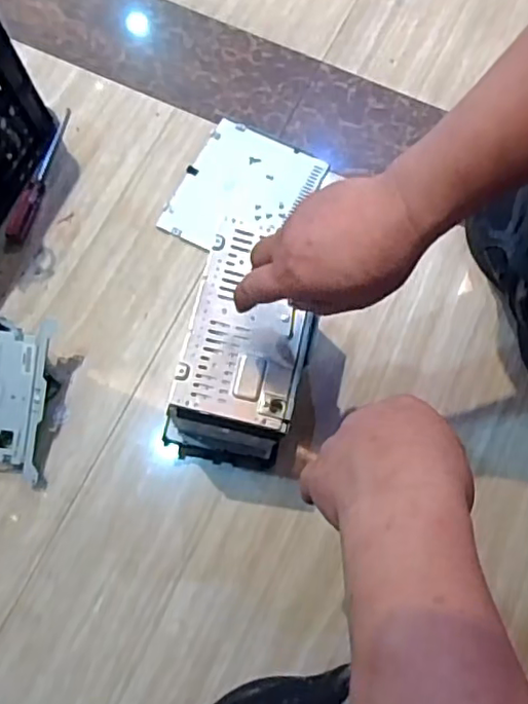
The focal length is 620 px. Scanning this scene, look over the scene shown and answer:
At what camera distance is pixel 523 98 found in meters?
0.31

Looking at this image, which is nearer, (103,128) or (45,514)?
(45,514)

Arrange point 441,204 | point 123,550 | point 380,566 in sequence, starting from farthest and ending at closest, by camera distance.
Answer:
point 123,550, point 441,204, point 380,566

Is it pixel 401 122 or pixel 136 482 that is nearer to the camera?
pixel 136 482

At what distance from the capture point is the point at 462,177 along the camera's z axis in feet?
1.11

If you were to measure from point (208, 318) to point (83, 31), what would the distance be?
1.916 ft

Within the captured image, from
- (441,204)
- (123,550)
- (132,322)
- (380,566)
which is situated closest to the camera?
(380,566)

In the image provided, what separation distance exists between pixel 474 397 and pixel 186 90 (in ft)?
1.82

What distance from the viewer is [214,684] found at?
650 mm

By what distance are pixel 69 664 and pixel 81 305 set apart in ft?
1.31

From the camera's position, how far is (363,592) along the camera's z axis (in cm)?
25.3

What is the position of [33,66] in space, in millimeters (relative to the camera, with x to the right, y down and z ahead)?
(-306, -384, 870)

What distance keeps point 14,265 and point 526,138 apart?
651 millimetres

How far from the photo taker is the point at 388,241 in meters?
0.38

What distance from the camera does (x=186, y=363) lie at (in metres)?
0.53

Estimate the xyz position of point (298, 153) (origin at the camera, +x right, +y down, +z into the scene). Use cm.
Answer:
(4.8, -26.0, 82.1)

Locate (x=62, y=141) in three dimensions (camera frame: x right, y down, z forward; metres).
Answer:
(-0.262, -0.277, 0.846)

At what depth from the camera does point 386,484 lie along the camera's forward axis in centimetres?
28.0

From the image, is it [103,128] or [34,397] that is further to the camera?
[103,128]

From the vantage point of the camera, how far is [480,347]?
28.39 inches

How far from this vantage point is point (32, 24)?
91.3 cm

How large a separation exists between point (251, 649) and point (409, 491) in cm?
46.5

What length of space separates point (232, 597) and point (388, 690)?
1.597 ft
